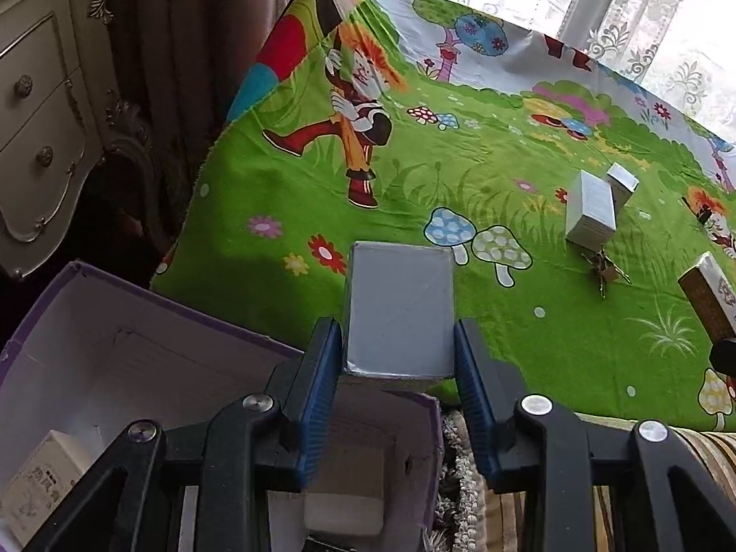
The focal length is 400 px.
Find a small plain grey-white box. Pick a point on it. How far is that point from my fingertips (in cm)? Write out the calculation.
Where the fingertips would meet: pixel (392, 327), depth ≈ 13.1 cm
Small plain grey-white box: pixel (399, 317), depth ≈ 11.7 cm
Ahead = object depth − fingertip depth = 11.7 − 13.1 = -1.4 cm
Right of the fingertips ≈ 0.2 cm
Down from the fingertips ≈ -0.7 cm
Straight-line distance = √(ahead² + right² + down²) = √((-1.4)² + 0.2² + (-0.7)²) = 1.6 cm
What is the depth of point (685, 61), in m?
0.609
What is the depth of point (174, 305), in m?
0.242
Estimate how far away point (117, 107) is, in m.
0.529
